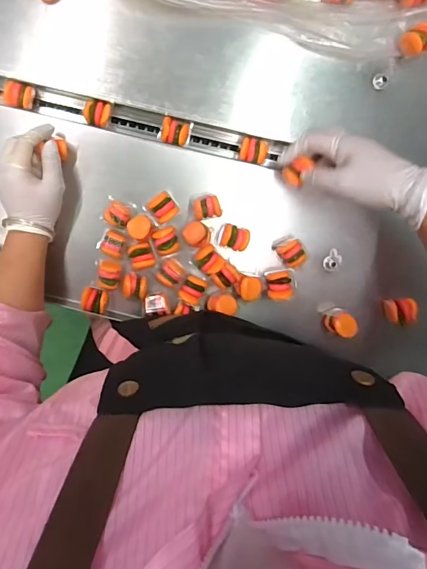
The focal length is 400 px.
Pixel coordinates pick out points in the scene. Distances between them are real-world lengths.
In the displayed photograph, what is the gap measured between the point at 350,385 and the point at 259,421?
74mm

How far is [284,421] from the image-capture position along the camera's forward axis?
12.04 inches

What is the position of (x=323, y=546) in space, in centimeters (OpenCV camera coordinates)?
(4.7, 12.0, 21.8)

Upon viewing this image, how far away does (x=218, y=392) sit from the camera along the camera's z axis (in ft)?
0.971

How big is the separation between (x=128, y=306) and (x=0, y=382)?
216 mm

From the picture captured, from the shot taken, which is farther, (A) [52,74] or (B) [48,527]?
(A) [52,74]

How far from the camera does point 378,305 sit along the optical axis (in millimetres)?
571

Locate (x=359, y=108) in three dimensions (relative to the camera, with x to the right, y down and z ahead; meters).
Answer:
(0.176, -0.226, 0.516)

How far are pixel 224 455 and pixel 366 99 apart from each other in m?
0.451

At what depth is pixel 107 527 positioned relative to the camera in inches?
8.98

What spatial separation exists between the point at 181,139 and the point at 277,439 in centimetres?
35.3

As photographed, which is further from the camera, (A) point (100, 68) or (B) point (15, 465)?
(A) point (100, 68)

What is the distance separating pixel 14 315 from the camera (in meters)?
0.399

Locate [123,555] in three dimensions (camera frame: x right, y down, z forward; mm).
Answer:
(-52, 142, 231)

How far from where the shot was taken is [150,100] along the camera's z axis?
0.480 m

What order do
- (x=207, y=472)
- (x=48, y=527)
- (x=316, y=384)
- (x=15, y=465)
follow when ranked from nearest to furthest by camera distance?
(x=48, y=527) < (x=15, y=465) < (x=207, y=472) < (x=316, y=384)

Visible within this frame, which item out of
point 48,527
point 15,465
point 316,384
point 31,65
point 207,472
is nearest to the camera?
point 48,527

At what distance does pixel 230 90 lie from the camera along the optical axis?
485mm

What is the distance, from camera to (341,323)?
21.01 inches

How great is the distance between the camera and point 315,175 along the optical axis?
17.78 inches

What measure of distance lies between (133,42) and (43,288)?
0.328 m

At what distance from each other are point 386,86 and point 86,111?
370 mm
